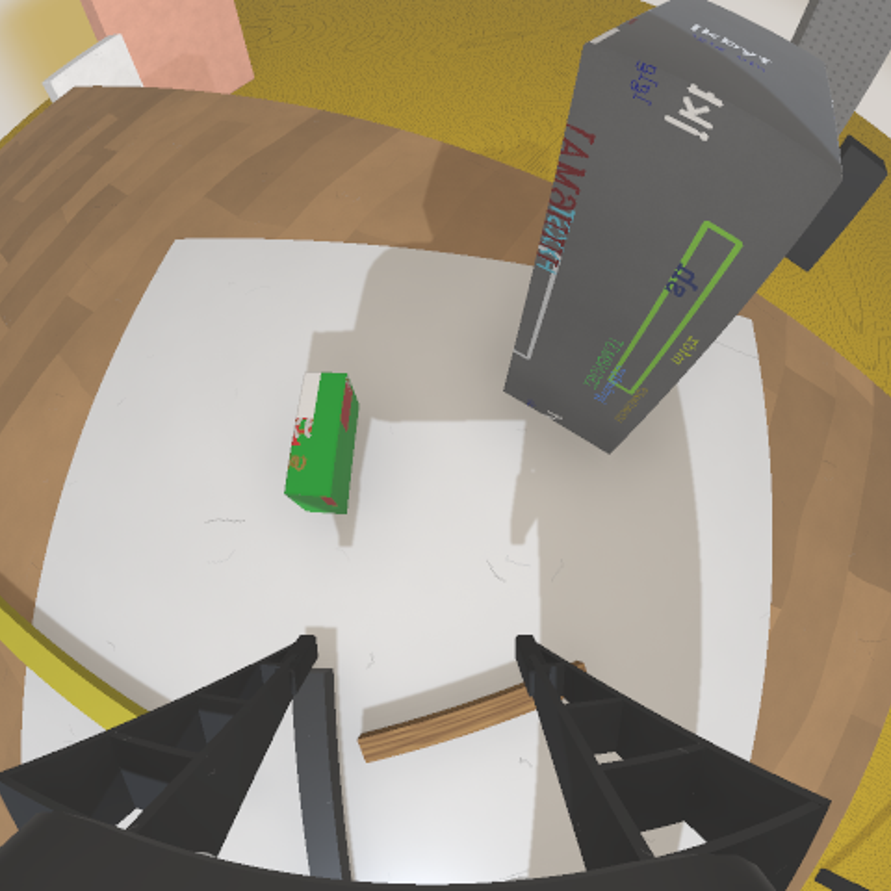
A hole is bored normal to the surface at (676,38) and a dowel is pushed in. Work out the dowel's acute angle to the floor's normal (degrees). 0°
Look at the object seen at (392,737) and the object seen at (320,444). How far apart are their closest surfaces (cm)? 9 cm
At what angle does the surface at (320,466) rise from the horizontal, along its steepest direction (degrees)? 0°
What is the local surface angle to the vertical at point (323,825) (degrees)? 89°
